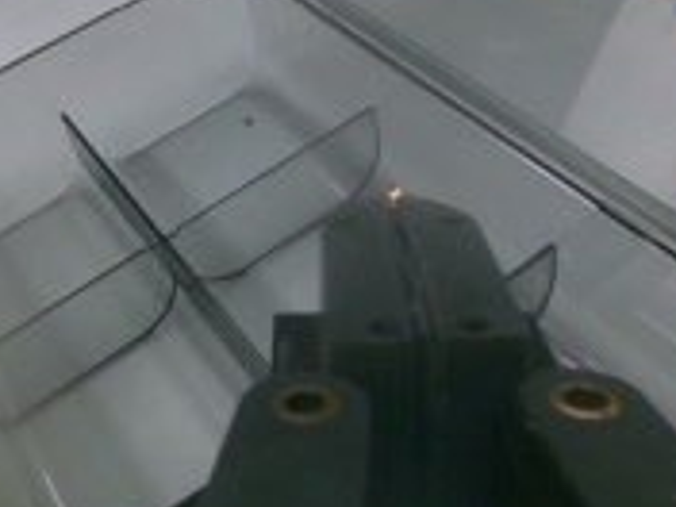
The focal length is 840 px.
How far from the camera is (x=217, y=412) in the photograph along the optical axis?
18.2cm

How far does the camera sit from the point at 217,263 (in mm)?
196

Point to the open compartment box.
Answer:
[82, 170]

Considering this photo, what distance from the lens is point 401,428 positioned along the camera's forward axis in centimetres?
7.8

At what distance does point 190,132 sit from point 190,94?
0.44 inches

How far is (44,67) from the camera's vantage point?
0.205 m

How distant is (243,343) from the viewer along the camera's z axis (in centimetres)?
17.1

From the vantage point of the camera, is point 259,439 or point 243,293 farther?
point 243,293

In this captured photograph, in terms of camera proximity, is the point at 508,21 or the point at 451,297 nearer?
the point at 451,297

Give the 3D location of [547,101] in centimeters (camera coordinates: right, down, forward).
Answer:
(5.7, -4.2, 22.8)

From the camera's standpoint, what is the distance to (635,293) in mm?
163

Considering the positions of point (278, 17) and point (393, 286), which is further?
point (278, 17)

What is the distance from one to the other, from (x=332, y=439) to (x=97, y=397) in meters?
0.136

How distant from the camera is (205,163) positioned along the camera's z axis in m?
0.234

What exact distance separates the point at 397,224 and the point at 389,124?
99mm

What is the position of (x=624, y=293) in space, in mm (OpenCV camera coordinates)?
(55, 8, 164)

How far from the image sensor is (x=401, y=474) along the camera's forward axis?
79 millimetres

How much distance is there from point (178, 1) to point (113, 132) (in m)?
0.042
